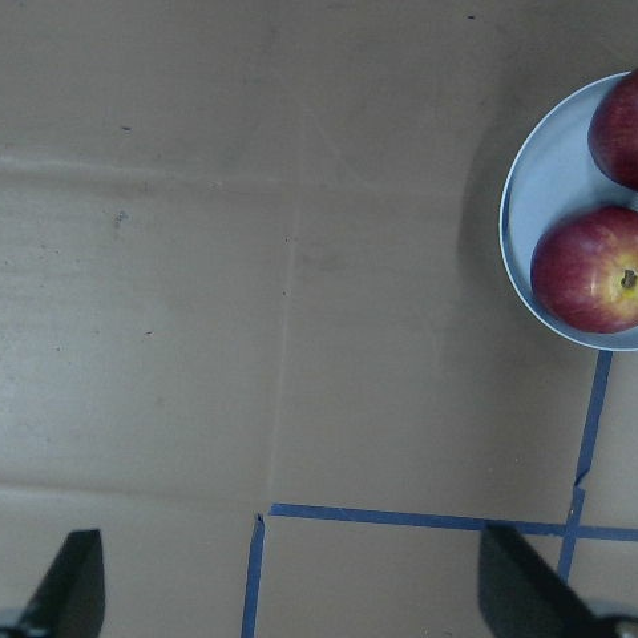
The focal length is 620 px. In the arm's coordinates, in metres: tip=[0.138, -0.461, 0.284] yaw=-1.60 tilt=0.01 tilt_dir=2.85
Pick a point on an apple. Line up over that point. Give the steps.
Apple: at (598, 265)
Going straight down, the gripper lands at: (262, 356)
Gap right in the picture: about 0.196 m
Gap up in the picture: about 0.062 m
Picture right, in the arm's axes = (cos(yaw), sin(yaw)) = (cos(-1.60), sin(-1.60)) = (-0.029, -1.000)
Picture up, in the arm's axes = (-sin(yaw), cos(yaw)) = (1.000, -0.029)
Move = gap right * picture right + gap up * picture up = 0.196 * (-0.029, -1.000) + 0.062 * (1.000, -0.029) = (0.056, -0.198) m
New position = tip + move = (0.138, -0.461) + (0.056, -0.198) = (0.194, -0.659) m
Length of the move = sqrt(0.056^2 + (-0.198)^2) = 0.206 m
Lined up before moving (within 0.02 m)? 0.206 >= 0.02, so no
